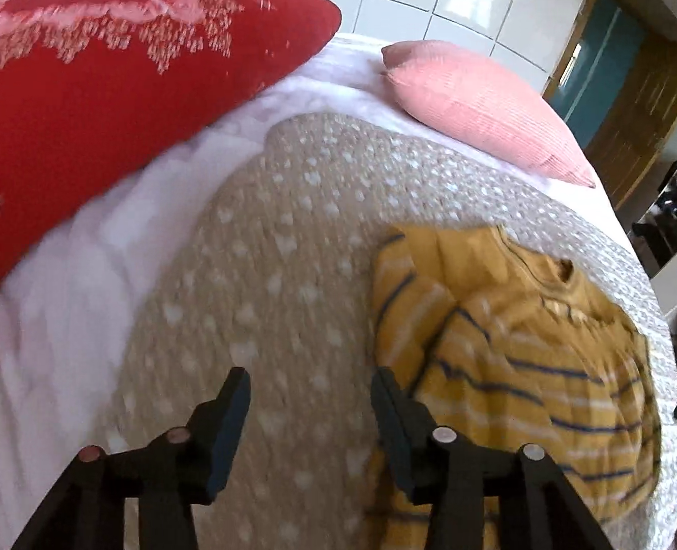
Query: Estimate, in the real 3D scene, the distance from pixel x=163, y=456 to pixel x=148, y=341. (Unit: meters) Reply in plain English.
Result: Close to 0.139 metres.
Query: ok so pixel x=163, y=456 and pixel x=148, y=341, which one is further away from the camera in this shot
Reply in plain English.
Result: It's pixel x=148, y=341.
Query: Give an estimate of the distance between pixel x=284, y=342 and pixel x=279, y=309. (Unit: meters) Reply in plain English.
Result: About 0.026 metres, straight-line.
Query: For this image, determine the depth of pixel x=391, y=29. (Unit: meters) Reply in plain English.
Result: 1.473 metres.
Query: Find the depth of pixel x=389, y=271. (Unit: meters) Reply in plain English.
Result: 0.228 metres from the camera.
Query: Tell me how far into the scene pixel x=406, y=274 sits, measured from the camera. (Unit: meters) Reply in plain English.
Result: Pixel x=406, y=274 sits about 0.225 metres away.
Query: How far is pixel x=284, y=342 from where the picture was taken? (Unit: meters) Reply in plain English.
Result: Somewhere near 0.199 metres.
